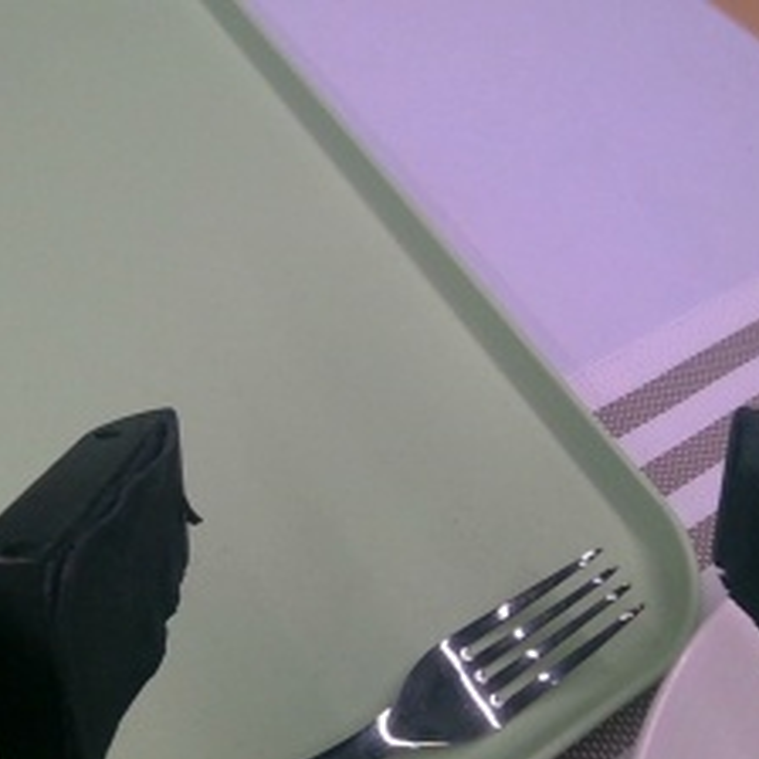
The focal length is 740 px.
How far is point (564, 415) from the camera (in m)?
0.22
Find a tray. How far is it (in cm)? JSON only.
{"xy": [25, 232], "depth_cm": 24.3}
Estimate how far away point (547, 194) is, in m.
0.29
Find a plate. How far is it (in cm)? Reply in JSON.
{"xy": [743, 753], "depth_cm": 15.2}
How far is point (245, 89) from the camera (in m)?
0.30
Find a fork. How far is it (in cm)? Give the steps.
Pixel: (469, 689)
Edges: (406, 679), (454, 745)
Span in the image = sqrt((454 - 406)^2 + (745 - 679)^2) = 82 px
Actual span ≈ 1.9 cm
Depth = focal length * actual span / span in the image = 740 * 1.9 / 82 = 17.1 cm
